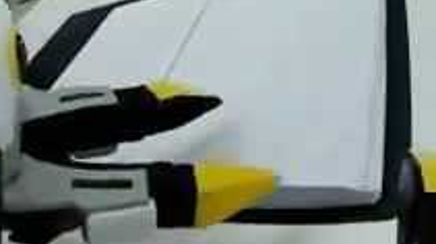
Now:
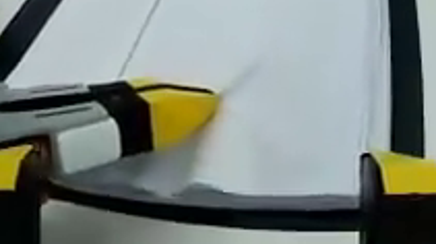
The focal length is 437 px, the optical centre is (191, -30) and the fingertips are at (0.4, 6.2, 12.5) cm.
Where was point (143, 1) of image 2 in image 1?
[170, 43]
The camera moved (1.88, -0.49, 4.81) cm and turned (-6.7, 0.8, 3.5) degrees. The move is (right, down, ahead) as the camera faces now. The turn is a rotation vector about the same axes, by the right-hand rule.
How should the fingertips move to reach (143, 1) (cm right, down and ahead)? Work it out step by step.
In image 1: (170, 43)
Lens distortion: small
With the camera's turn undone = (170, 43) rotated by (6.7, -0.8, -3.5) degrees = (167, -7)
Parallax in x = 167 - 143 = 24 px
Pixels from centre = 167 - 191 = -24 px
Depth = (focal length * move right - pixels from centre * move ahead) / parallax = (437 * 1.88 - (-24) * 4.81) / 24 = (821.56 - (-115.44)) / 24 = 937 / 24 = 39.0 cm
Right of the camera = (x - centre x) * depth / focal length = (143 - 191) * 39.0 / 437 = -4.3 cm
Down from the camera = (y - centre y) * depth / focal length = (1 - (-30)) * 39.0 / 437 = 2.8 cm
Offset = (right, down, depth) - fingertips = (-4.3, 2.8, 39.0) - (0.4, 6.2, 12.5) = (-4.7, -3.4, 26.5) cm
Between the fingers? no
